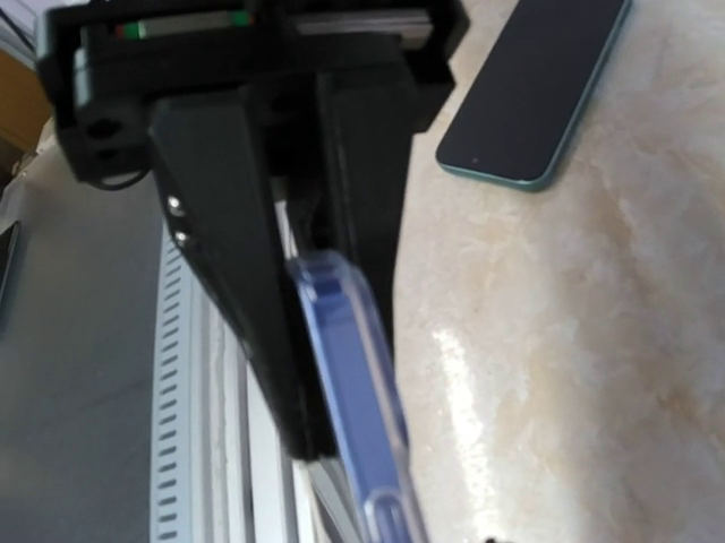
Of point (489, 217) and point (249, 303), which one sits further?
point (489, 217)

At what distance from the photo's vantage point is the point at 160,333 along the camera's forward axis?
1.357 feet

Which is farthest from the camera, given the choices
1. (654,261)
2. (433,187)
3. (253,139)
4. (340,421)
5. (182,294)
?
(182,294)

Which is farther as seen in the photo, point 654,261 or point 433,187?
point 433,187

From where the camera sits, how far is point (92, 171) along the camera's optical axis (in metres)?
0.136

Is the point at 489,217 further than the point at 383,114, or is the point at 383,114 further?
the point at 489,217

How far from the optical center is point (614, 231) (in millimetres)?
253

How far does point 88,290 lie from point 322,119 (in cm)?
46.3

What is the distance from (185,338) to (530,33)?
0.301 meters

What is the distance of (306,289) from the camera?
10.0 centimetres

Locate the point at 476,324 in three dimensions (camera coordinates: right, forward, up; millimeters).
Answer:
(58, 275, -25)

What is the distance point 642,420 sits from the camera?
213 mm

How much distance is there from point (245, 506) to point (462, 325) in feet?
0.515

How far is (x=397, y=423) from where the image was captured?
9.2 cm

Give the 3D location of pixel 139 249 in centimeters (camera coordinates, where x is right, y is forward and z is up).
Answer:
(-18.7, 48.0, 1.9)

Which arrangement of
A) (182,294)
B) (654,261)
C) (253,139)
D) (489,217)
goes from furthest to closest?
1. (182,294)
2. (489,217)
3. (654,261)
4. (253,139)

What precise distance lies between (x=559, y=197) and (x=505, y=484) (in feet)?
0.458

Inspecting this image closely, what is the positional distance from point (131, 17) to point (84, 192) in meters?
0.557

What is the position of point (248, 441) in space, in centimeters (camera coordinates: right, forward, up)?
(-6.3, 32.4, -9.8)

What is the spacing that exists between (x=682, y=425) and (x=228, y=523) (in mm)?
239

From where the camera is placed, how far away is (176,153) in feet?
0.349

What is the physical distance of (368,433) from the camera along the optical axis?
0.296ft

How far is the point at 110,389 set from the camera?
0.422 meters
